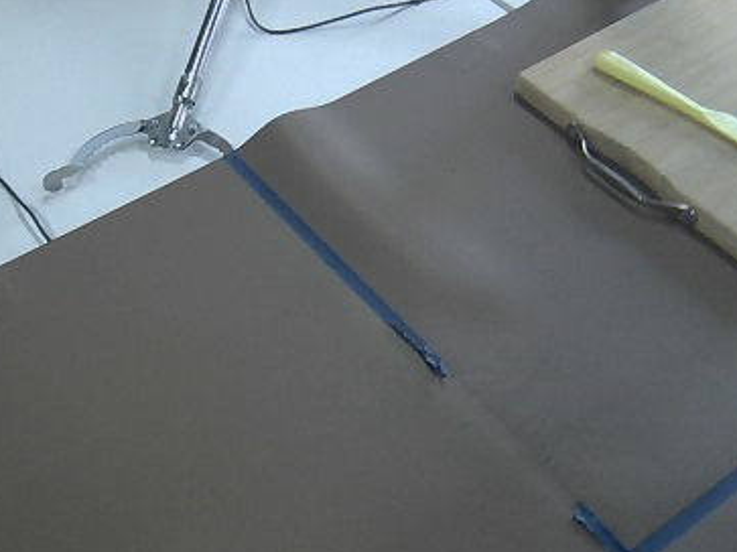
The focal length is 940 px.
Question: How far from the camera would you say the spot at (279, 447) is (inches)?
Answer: Looks like 21.4 in.

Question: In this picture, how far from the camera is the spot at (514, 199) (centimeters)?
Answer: Close to 68.3 cm.

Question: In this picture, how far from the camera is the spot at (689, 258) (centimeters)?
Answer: Looks like 64.9 cm.

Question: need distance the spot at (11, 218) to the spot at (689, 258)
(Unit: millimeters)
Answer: 549 mm or so.

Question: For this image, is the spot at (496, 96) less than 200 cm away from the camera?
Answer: yep

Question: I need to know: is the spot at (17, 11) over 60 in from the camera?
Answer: nope

